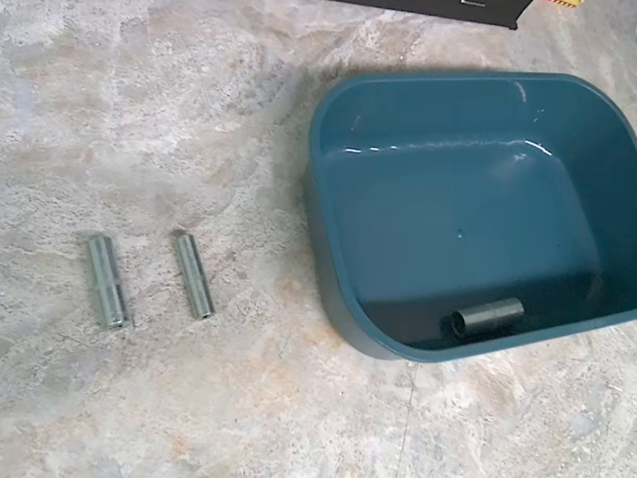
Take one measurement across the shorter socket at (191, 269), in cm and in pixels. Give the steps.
Physical span ≈ 4.8 cm
Edge pixels: (181, 232), (205, 318)
Apparent span = √((205 − 181)² + (318 − 232)²) = 89 px
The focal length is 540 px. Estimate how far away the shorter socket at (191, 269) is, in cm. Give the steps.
Depth = focal length × physical span ÷ apparent span = 540 × 4.8 ÷ 89 = 29.1 cm
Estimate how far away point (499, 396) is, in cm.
34.5
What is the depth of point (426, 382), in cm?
33.4
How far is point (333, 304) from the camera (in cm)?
30.6
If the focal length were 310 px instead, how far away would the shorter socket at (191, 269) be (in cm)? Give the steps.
Depth = focal length × physical span ÷ apparent span = 310 × 4.8 ÷ 89 = 16.7 cm
